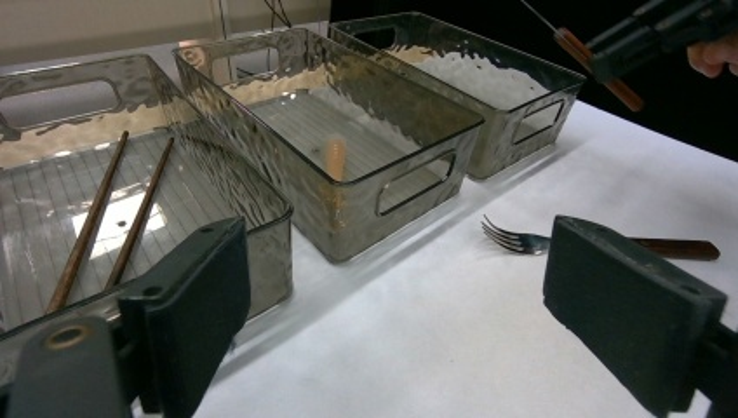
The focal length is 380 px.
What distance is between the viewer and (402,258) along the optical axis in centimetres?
28.8

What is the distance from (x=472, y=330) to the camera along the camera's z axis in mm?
247

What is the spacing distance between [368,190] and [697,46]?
0.256 meters

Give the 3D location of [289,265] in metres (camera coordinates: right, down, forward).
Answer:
(-0.049, 0.035, 0.234)

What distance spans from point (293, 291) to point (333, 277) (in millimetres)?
30

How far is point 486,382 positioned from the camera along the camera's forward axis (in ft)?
0.728

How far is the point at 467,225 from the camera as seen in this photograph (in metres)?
0.322

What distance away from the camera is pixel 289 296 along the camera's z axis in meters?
0.254

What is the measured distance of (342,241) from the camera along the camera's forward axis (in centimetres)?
26.1

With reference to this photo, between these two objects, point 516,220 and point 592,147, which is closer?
point 516,220

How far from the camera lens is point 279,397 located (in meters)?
0.206

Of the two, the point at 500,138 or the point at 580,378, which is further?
the point at 500,138

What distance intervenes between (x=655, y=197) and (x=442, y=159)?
22.4 cm

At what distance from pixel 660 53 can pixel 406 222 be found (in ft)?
0.727

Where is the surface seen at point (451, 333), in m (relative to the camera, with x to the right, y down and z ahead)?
(0.054, 0.080, 0.245)

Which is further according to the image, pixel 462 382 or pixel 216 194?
pixel 216 194

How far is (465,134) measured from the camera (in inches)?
11.42

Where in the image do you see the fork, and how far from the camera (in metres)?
(523,241), 0.308 metres
